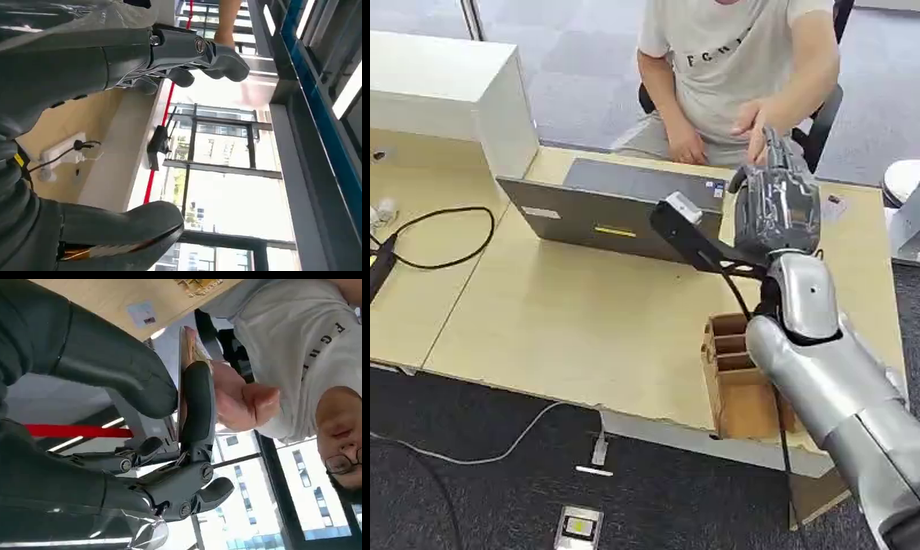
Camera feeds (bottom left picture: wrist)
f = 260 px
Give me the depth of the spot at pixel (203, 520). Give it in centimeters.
385.9 cm
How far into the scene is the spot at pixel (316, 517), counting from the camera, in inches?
116.4 in
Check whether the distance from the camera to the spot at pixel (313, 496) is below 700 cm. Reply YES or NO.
YES
